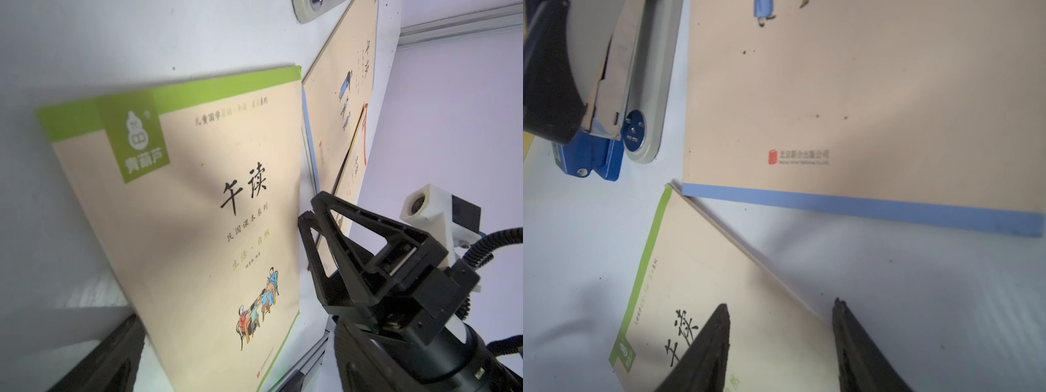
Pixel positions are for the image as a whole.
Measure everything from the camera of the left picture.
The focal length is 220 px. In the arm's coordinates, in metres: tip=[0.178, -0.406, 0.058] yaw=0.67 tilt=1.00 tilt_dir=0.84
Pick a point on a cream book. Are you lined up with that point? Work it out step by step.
Cream book: pixel (184, 216)
Going straight down, the gripper lands at: (184, 294)
Offset right in the image: about 0.003 m
Offset up in the image: about 0.040 m
Image right, in the arm's axes = (cos(yaw), sin(yaw)) = (cos(0.67), sin(0.67)) = (0.784, 0.621)
Image up, in the arm's axes = (-sin(yaw), cos(yaw)) = (-0.621, 0.784)
Move = offset right * image right + offset up * image up = 0.003 * (0.784, 0.621) + 0.040 * (-0.621, 0.784) = (-0.022, 0.033) m
Goal = tip + move = (0.178, -0.406) + (-0.022, 0.033) = (0.156, -0.373) m
Length of the move = sqrt((-0.022)^2 + 0.033^2) = 0.040 m
Lined up (within 0.02 m)? 0.040 >= 0.02, so no
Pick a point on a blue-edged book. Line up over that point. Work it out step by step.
Blue-edged book: pixel (334, 112)
Going straight down, the gripper lands at: (184, 294)
Offset right in the image: about 0.213 m
Offset up in the image: about 0.087 m
Image right, in the arm's axes = (cos(yaw), sin(yaw)) = (cos(0.67), sin(0.67)) = (0.784, 0.621)
Image up, in the arm's axes = (-sin(yaw), cos(yaw)) = (-0.621, 0.784)
Move = offset right * image right + offset up * image up = 0.213 * (0.784, 0.621) + 0.087 * (-0.621, 0.784) = (0.113, 0.200) m
Goal = tip + move = (0.178, -0.406) + (0.113, 0.200) = (0.291, -0.206) m
Length of the move = sqrt(0.113^2 + 0.200^2) = 0.230 m
Lined up to begin with (within 0.02 m)? 0.230 >= 0.02, so no
